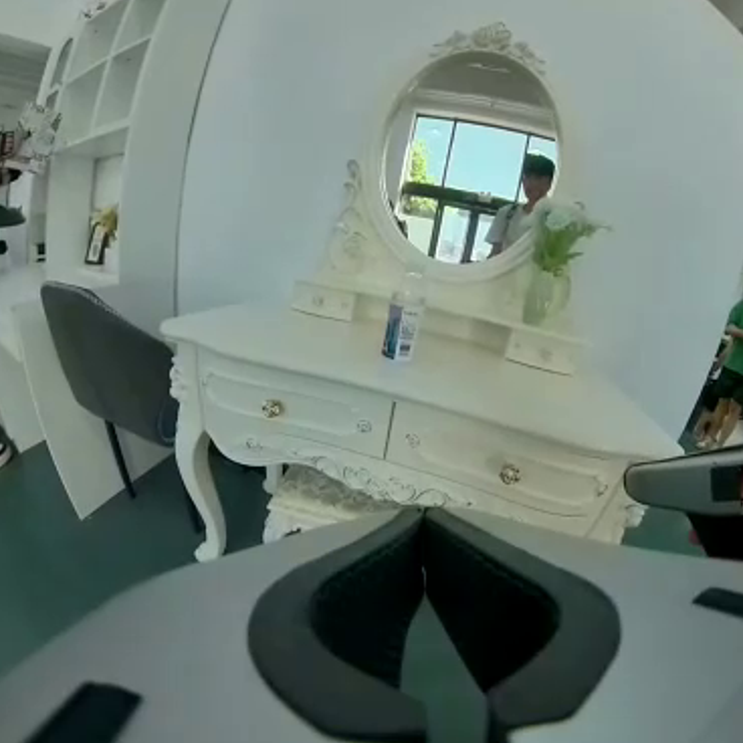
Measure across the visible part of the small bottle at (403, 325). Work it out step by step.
Actual size ≈ 15.0 cm
Opposite edges: (397, 361), (413, 273)
Apparent size = √((413 − 397)² + (361 − 273)²) = 89 px
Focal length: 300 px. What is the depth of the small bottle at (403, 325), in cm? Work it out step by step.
Distance = focal length × actual size ÷ apparent size = 300 × 15.0 ÷ 89 = 50.6 cm
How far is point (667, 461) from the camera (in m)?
0.150
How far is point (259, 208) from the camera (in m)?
0.833
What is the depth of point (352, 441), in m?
0.518
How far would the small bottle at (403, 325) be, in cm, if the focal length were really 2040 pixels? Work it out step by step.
Distance = focal length × actual size ÷ apparent size = 2040 × 15.0 ÷ 89 = 343.8 cm
